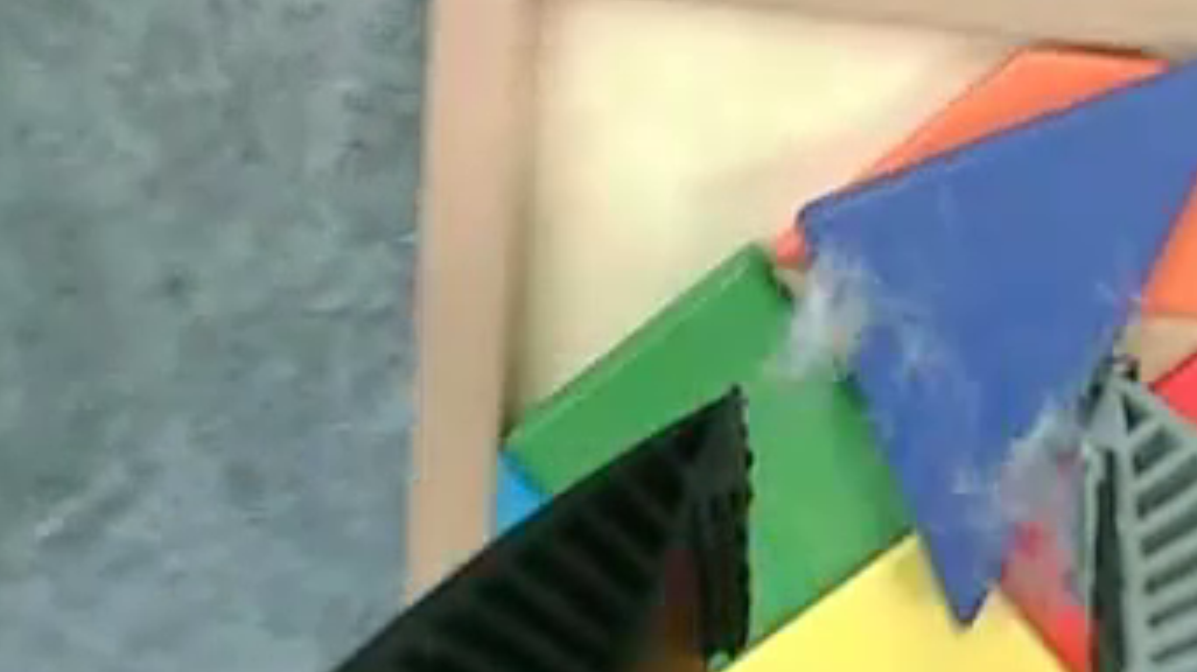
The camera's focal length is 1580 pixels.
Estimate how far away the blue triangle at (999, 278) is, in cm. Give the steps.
Actual span: about 3.2 cm
Edge pixels: (832, 193), (1112, 337)
Span in pixels = sqrt((1112 - 832)^2 + (337 - 193)^2) = 315 px
Depth = focal length * actual span / span in pixels = 1580 * 3.2 / 315 = 16.1 cm
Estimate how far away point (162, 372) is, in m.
0.188
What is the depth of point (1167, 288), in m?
0.164
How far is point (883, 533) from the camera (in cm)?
17.3
